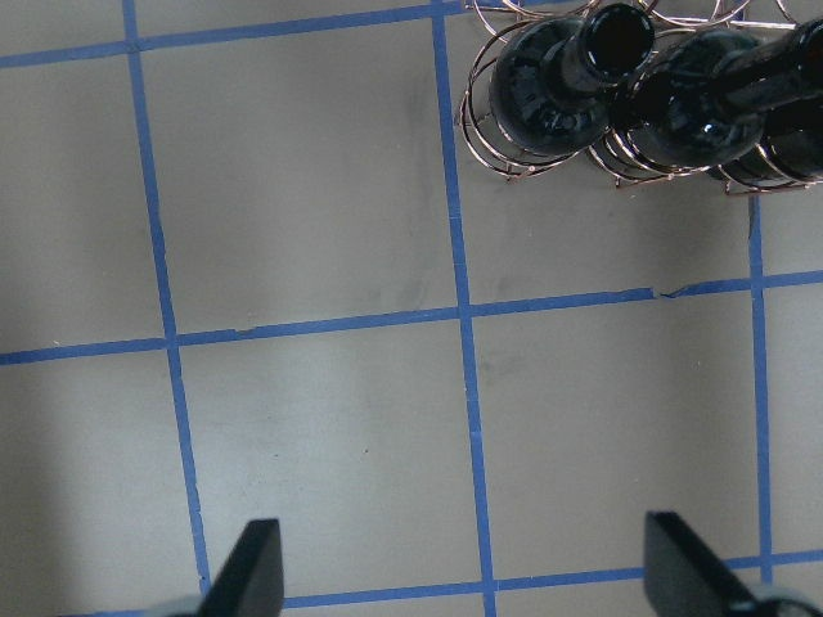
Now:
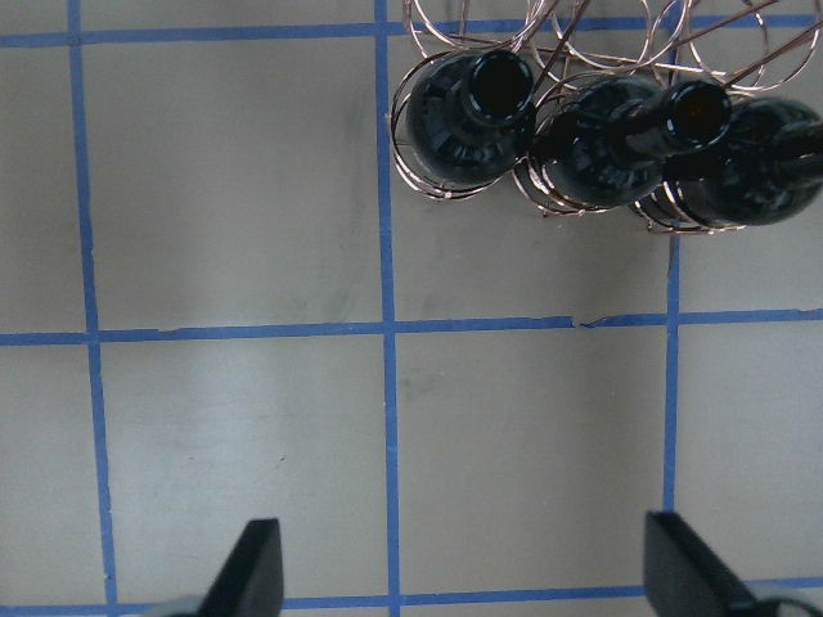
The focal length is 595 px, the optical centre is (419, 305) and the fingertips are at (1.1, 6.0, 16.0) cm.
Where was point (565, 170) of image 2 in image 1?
[658, 131]
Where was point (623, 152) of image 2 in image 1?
[726, 106]
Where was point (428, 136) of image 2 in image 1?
[517, 107]
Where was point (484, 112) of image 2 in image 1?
[600, 68]
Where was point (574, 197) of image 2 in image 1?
[662, 159]
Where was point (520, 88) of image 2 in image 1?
[643, 39]
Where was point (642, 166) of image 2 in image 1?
[745, 120]
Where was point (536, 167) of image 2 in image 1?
[621, 134]
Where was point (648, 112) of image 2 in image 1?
[769, 59]
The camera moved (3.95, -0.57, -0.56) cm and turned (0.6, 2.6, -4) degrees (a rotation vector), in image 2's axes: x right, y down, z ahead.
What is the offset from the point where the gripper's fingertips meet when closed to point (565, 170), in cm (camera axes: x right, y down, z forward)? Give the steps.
Match in image 1: (658, 131)
Lens distortion: small
With the camera's turn undone = (658, 131) rotated by (-0.6, -2.6, 4) degrees = (638, 156)
Shift in x = 638 - 565 = 73 px
Pixels from centre = 638 - 419 = 219 px
Depth = (focal length · move right - pixels from centre · move ahead) / shift = (595 · 3.95 - 219 · (-0.56)) / 73 = (2350.25 - (-122.64)) / 73 = 2472.89 / 73 = 33.9 cm
Right of the camera = (x - centre x) · depth / focal length = (565 - 419) · 33.9 / 595 = 8.3 cm
Down from the camera = (y - centre y) · depth / focal length = (170 - 305) · 33.9 / 595 = -7.7 cm
Offset = (right, down, depth) - fingertips = (8.3, -7.7, 33.9) - (1.1, 6.0, 16.0) = (7.2, -13.7, 17.9) cm
Would closing now pinch that exact spot? no
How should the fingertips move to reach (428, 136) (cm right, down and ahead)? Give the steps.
Match in image 1: (517, 107)
Lens distortion: small
With the camera's turn undone = (517, 107) rotated by (-0.6, -2.6, 4) degrees = (502, 122)
Shift in x = 502 - 428 = 74 px
Pixels from centre = 502 - 419 = 83 px
Depth = (focal length · move right - pixels from centre · move ahead) / shift = (595 · 3.95 - 83 · (-0.56)) / 74 = (2350.25 - (-46.48)) / 74 = 2396.73 / 74 = 32.4 cm
Right of the camera = (x - centre x) · depth / focal length = (428 - 419) · 32.4 / 595 = 0.5 cm
Down from the camera = (y - centre y) · depth / focal length = (136 - 305) · 32.4 / 595 = -9.2 cm
Offset = (right, down, depth) - fingertips = (0.5, -9.2, 32.4) - (1.1, 6.0, 16.0) = (-0.6, -15.2, 16.4) cm
Would closing now pinch that exact spot? no
